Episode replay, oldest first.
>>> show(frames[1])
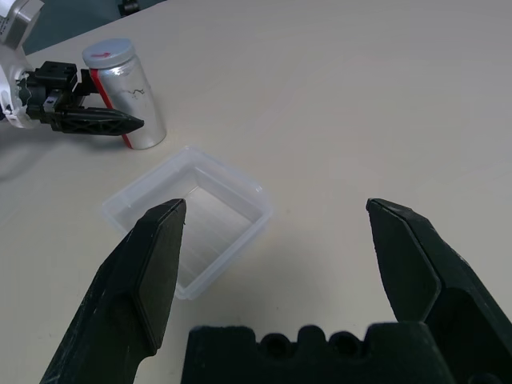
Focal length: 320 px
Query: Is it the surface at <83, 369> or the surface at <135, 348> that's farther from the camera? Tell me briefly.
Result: The surface at <135, 348> is farther.
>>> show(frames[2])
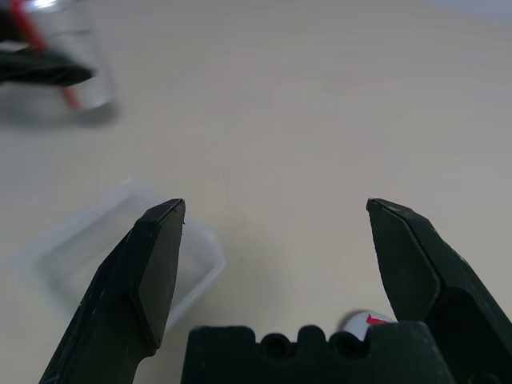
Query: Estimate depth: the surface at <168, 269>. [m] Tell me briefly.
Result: Close to 0.100m.
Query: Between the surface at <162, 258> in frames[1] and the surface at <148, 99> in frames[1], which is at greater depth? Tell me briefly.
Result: I'd go with the surface at <148, 99> in frames[1].
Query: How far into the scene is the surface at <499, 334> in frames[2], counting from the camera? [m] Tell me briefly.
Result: The surface at <499, 334> in frames[2] sits about 0.064m away.
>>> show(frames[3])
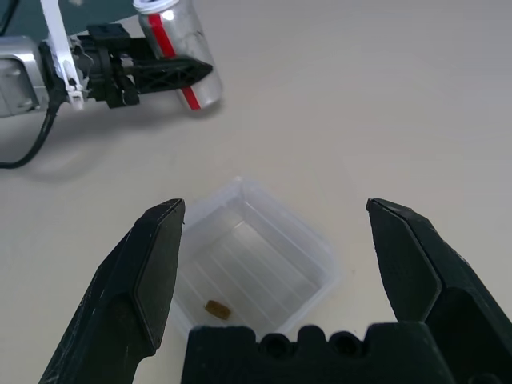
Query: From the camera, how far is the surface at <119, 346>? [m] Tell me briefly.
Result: Roughly 0.075m.
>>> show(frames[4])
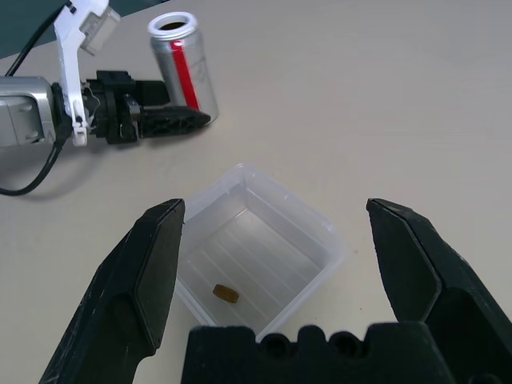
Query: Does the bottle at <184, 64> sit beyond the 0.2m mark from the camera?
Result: Yes
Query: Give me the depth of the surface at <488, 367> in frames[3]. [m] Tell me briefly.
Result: I'd say 0.066m.
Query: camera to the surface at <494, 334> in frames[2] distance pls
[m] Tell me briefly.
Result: It's 0.065m away.
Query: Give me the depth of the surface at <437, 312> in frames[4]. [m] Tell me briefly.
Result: Roughly 0.079m.
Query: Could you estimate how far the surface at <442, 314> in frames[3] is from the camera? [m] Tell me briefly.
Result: 0.078m.
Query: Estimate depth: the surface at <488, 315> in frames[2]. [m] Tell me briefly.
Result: It's roughly 0.067m from the lens.
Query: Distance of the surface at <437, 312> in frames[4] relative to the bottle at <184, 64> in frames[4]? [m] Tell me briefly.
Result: approx 0.333m
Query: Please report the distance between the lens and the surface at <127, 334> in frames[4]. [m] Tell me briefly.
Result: I'd say 0.080m.
